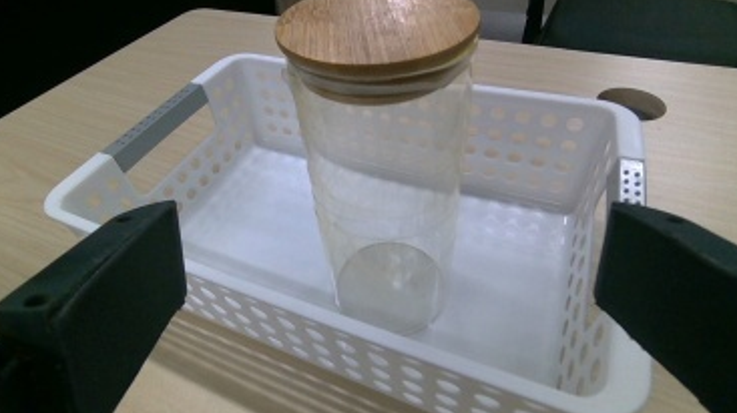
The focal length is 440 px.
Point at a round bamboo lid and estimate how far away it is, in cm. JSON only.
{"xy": [368, 33], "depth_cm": 13.4}
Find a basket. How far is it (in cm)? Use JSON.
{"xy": [525, 361], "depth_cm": 20.9}
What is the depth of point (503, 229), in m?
0.269
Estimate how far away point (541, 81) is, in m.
0.392
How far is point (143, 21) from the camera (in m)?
1.044
